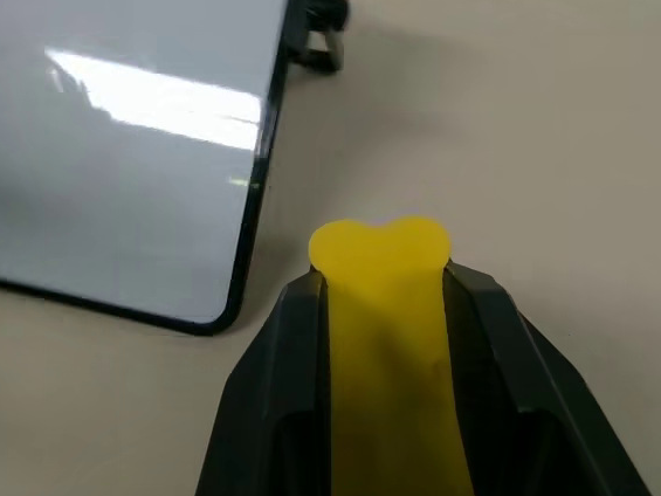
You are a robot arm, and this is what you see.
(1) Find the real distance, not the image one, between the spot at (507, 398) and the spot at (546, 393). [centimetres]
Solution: Going straight from the spot at (507, 398) to the spot at (546, 393) covers 0.5 cm.
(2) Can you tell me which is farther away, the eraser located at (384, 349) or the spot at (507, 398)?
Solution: Ranking the eraser located at (384, 349) and the spot at (507, 398) by depth, the farther comes out as the eraser located at (384, 349).
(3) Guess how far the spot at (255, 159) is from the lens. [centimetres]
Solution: The image puts the spot at (255, 159) at a depth of 13.2 cm.
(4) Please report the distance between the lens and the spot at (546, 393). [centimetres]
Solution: In this image, the depth of the spot at (546, 393) is roughly 6.2 cm.
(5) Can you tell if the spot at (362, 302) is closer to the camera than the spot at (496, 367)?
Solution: No
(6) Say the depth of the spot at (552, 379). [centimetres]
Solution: Relative to the camera, the spot at (552, 379) sits at a depth of 6.4 cm.
